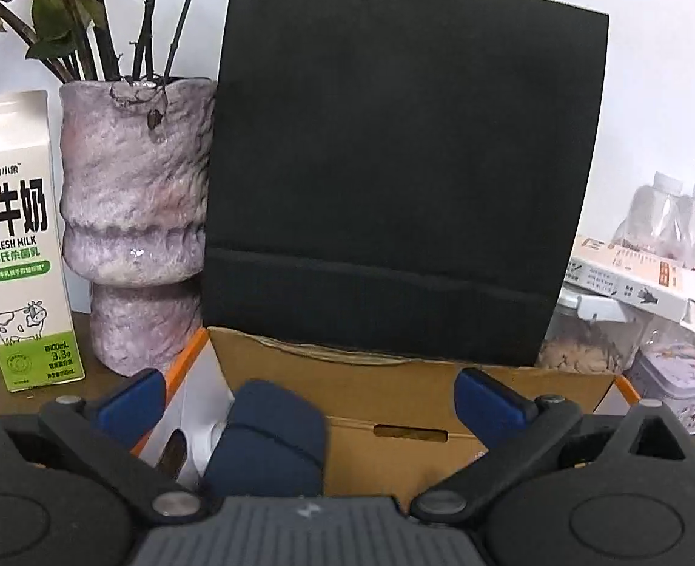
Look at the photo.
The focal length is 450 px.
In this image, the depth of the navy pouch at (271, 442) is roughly twenty-six centimetres.
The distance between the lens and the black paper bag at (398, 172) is twenty-seven centimetres.
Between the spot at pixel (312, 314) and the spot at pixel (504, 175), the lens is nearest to the spot at pixel (504, 175).
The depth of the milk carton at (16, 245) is twenty-five centimetres.
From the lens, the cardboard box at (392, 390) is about thirty-two centimetres away.
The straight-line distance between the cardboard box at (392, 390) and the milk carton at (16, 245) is twenty-nine centimetres.
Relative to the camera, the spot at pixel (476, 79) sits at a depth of twenty-five centimetres.
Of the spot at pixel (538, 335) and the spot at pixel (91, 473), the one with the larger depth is the spot at pixel (538, 335).
